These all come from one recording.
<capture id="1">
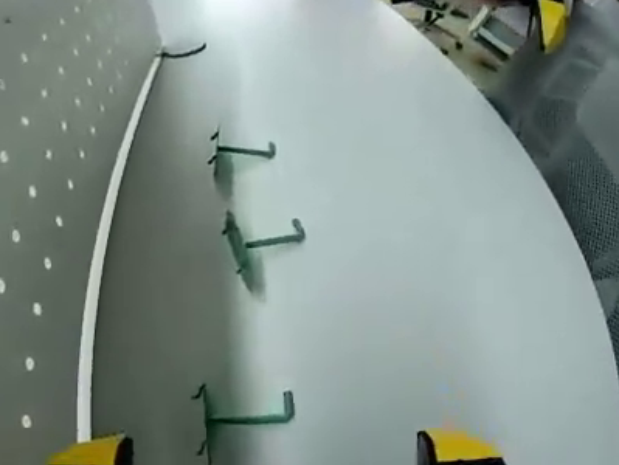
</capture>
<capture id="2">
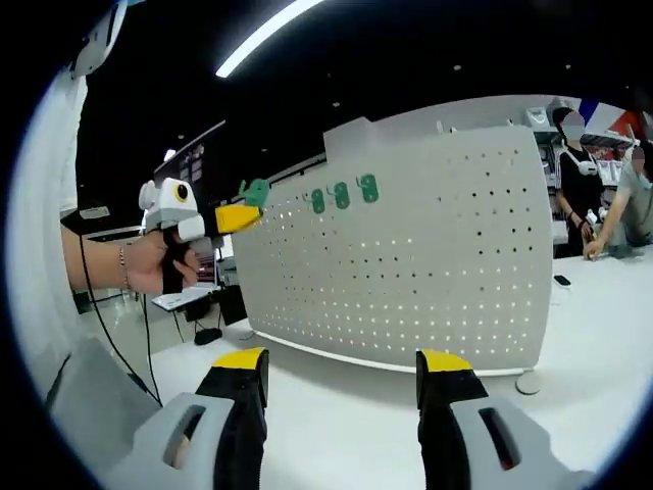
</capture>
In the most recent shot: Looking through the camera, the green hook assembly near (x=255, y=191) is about 8.7 in away.
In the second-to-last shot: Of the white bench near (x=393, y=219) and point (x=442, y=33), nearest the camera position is the white bench near (x=393, y=219).
